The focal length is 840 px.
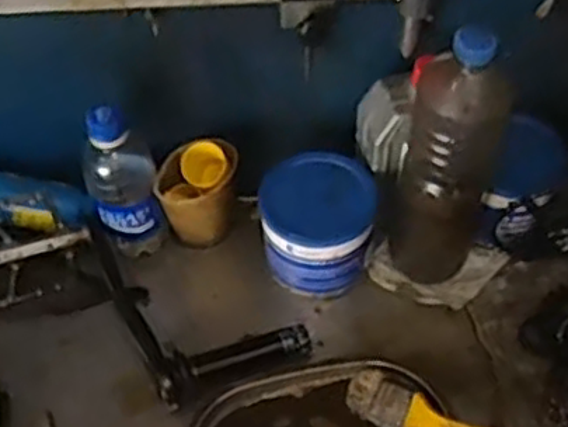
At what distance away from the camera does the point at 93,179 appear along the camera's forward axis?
2.465ft

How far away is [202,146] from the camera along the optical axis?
2.538ft

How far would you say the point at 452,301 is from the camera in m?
0.759

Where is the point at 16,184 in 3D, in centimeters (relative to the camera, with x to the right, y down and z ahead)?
(-24.3, -2.4, 79.1)

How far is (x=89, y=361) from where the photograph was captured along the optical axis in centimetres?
75.8

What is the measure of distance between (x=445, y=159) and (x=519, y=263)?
0.199m

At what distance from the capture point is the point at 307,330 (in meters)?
0.757

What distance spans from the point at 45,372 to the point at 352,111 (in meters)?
0.362

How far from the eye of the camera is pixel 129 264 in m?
0.820

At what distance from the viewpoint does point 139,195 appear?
77.5 cm

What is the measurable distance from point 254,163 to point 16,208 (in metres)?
0.220

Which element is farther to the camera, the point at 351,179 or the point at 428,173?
the point at 351,179

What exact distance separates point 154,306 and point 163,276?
3.4cm

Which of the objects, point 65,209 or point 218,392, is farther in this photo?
point 65,209

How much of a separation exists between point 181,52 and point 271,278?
229 millimetres

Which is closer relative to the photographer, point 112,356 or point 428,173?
point 428,173

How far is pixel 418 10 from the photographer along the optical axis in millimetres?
688

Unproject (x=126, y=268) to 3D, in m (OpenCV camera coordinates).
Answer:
(-0.150, 0.054, 0.817)

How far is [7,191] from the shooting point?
31.06 inches

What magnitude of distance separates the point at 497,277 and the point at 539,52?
0.212 meters

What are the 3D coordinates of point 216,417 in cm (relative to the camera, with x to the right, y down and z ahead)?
(-5.6, 16.9, 68.5)
